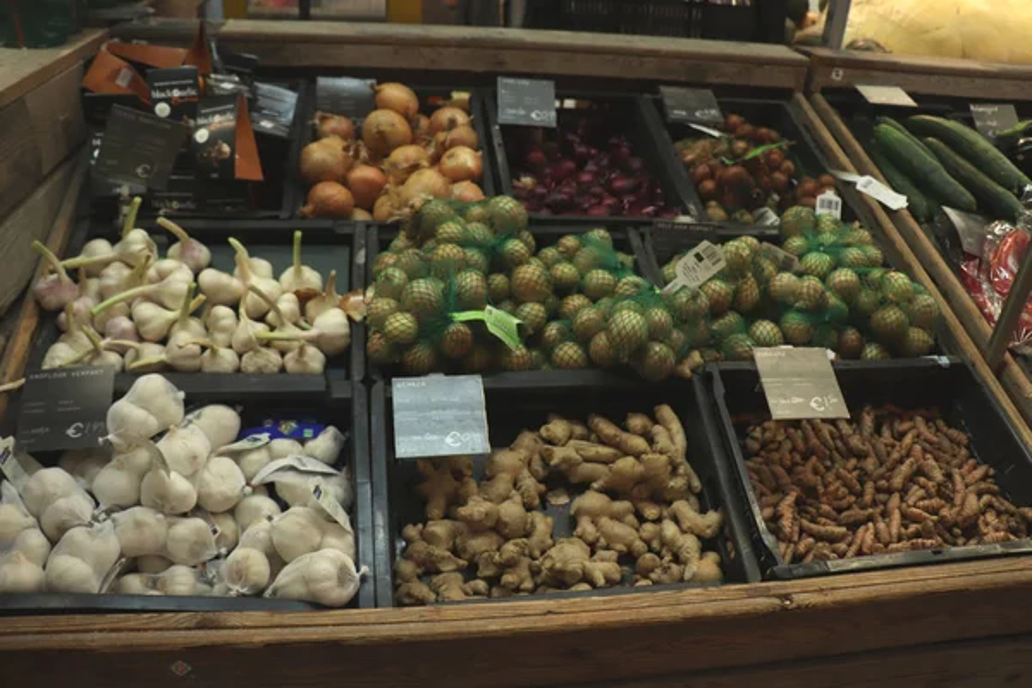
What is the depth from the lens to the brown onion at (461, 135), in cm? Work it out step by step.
Edge pixels: (445, 138), (478, 138)
Real span parallel to the image plane ≈ 11.3 cm
Span in pixels = 478 − 445 = 33 px
Focal length ≈ 830 px
Depth = focal length × real span / span in pixels = 830 × 11.3 / 33 = 284.2 cm
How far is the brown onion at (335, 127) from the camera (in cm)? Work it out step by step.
Edge pixels: (315, 124), (355, 128)
Real span parallel to the image plane ≈ 13.6 cm
Span in pixels = √((355 − 315)² + (128 − 124)²) = 40 px
Depth = focal length × real span / span in pixels = 830 × 13.6 / 40 = 282.2 cm
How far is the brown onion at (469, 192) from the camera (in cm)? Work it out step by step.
Edge pixels: (450, 191), (483, 191)
Real span parallel to the image plane ≈ 10.2 cm
Span in pixels = 483 − 450 = 33 px
Depth = focal length × real span / span in pixels = 830 × 10.2 / 33 = 256.5 cm
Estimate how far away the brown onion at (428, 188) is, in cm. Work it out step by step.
Edge pixels: (400, 193), (450, 183)
Real span parallel to the image plane ≈ 16.3 cm
Span in pixels = √((450 − 400)² + (193 − 183)²) = 51 px
Depth = focal length × real span / span in pixels = 830 × 16.3 / 51 = 265.3 cm
